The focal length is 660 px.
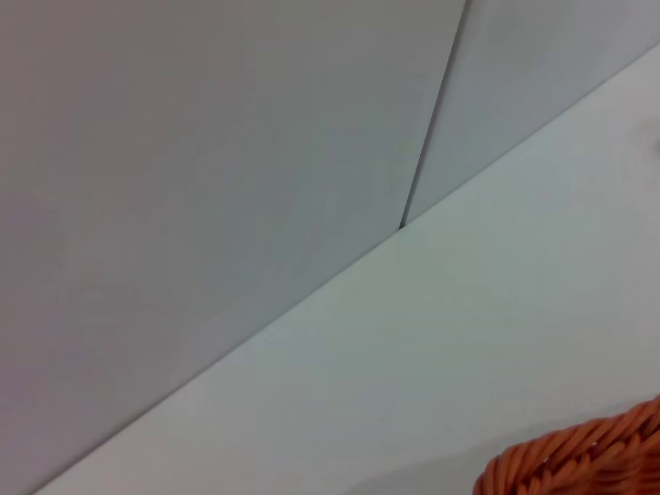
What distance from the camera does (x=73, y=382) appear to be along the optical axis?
0.799ft

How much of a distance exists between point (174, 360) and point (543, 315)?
0.206 m

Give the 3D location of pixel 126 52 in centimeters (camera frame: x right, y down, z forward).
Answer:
(-5.3, -5.0, 17.2)

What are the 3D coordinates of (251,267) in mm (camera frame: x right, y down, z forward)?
(-34, 9, 289)

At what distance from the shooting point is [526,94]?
1.358ft

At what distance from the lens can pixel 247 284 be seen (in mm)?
295

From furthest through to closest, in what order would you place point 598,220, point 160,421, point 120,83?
point 598,220 → point 160,421 → point 120,83

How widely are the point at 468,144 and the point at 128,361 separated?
0.760 feet

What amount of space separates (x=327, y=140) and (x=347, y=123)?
11 millimetres

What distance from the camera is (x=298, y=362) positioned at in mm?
335

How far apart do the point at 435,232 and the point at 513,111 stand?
0.294ft

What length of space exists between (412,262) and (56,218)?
23.9cm

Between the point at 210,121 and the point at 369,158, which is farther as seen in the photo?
the point at 369,158

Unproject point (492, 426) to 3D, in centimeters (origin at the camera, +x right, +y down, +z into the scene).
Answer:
(7.8, 8.6, 32.2)

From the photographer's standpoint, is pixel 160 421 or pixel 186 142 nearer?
pixel 186 142

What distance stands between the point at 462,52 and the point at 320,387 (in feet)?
0.572

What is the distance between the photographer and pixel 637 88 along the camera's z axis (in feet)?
1.816

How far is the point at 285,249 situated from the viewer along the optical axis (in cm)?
30.1

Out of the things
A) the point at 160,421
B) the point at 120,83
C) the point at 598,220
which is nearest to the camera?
the point at 120,83

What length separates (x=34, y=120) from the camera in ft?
0.532

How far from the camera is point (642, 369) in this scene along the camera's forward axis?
35.5 cm

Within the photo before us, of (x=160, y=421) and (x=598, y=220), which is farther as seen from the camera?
(x=598, y=220)

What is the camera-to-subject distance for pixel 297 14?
0.212m
